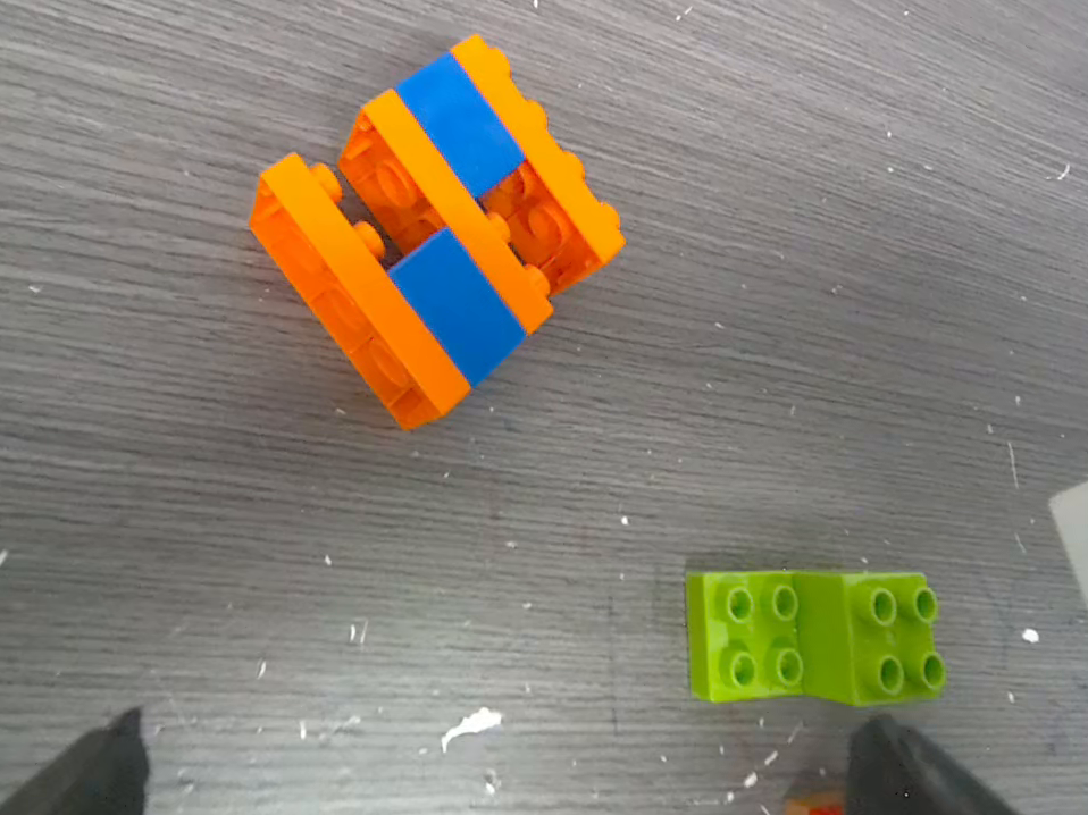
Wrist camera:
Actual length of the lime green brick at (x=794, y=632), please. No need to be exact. about 7 centimeters
